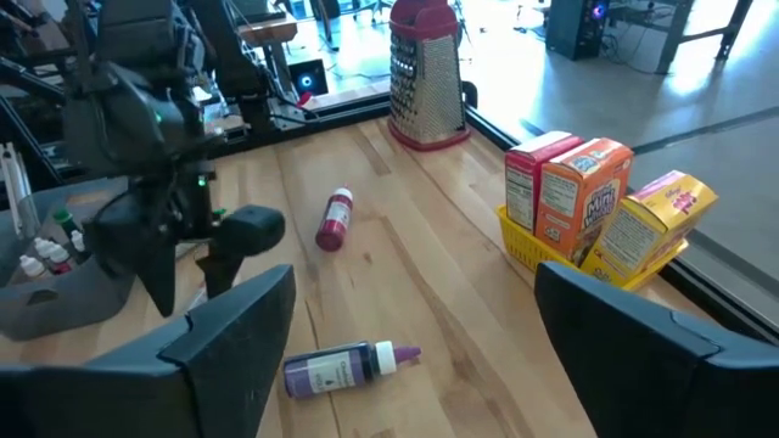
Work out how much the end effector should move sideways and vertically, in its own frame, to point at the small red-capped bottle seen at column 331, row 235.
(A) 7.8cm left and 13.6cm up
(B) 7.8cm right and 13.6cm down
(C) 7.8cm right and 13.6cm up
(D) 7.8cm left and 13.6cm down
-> (D)
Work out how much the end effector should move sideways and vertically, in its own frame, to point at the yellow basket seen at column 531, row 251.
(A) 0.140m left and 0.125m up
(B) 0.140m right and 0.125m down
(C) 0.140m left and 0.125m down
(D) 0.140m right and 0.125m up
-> (B)
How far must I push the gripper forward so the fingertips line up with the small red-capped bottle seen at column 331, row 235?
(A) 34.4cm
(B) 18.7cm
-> (A)
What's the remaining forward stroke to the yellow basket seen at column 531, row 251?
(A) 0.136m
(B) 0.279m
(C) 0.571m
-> (B)
